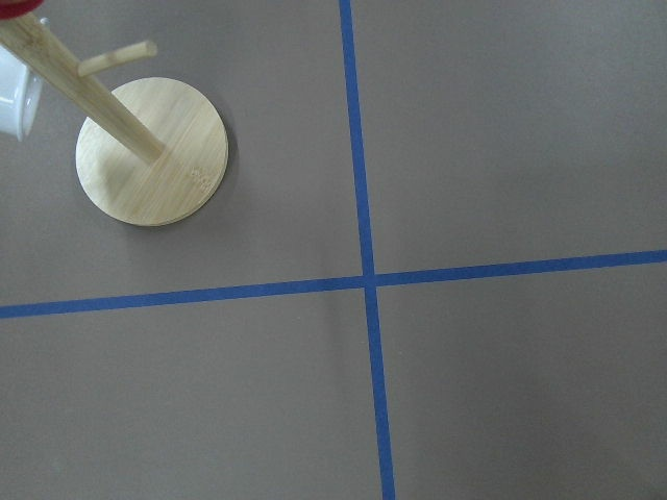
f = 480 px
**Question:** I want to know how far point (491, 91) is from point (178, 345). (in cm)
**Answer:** 34.0 cm

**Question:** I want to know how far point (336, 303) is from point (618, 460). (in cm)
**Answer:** 25.2 cm

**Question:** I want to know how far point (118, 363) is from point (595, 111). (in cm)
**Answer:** 45.1 cm

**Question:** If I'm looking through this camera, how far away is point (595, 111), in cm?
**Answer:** 41.3 cm

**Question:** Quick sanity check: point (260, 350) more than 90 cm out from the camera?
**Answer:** no

